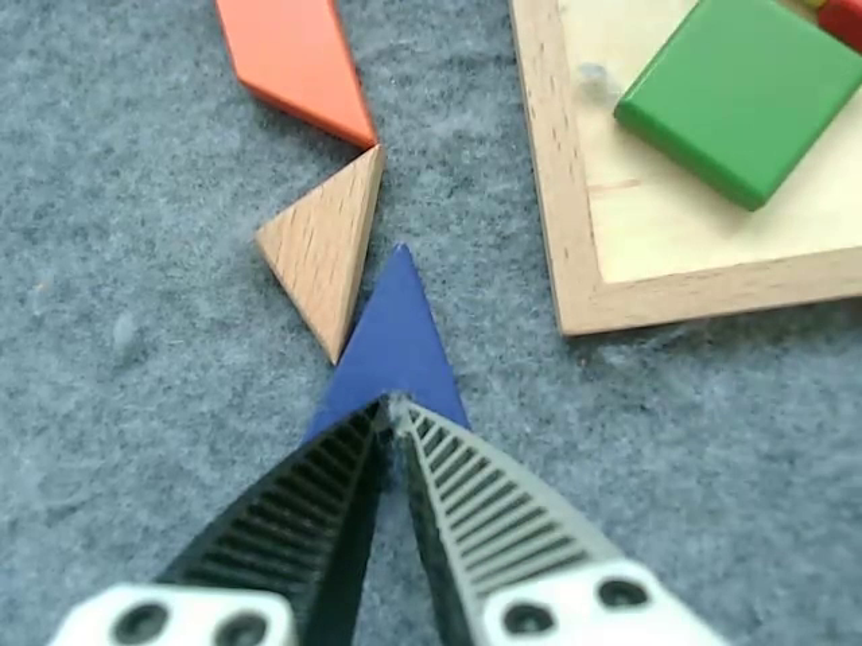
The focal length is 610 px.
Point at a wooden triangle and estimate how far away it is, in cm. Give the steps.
Location: (325, 255)
Edges: (257, 232), (365, 255)
Size in pixels = sqrt((365 - 257)**2 + (255 - 232)**2) = 110 px
Physical size ~ 2.4 cm
Distance from the camera = focal length * physical size / size in pixels = 610 * 2.4 / 110 = 13.3 cm
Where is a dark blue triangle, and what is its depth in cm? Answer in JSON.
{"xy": [396, 338], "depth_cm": 12.9}
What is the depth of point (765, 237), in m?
0.126
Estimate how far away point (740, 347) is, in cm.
12.8
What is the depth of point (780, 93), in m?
0.119
